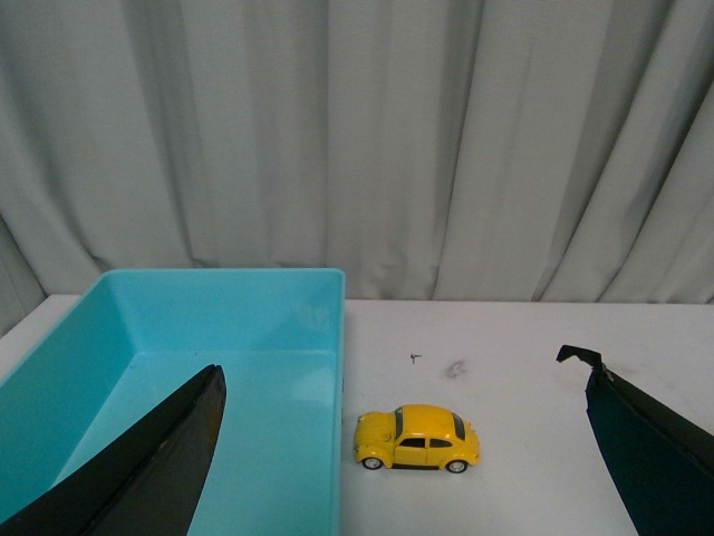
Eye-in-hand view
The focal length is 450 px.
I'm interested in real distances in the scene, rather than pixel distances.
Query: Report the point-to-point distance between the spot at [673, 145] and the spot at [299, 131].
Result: About 0.399 m.
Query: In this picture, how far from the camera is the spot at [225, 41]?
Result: About 0.398 m.
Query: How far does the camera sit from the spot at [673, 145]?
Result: About 0.473 m.
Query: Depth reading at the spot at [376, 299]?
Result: About 0.590 m.
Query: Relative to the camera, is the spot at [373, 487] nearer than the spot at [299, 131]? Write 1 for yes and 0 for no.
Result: 1
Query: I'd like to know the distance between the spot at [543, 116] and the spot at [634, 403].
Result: About 0.409 m.
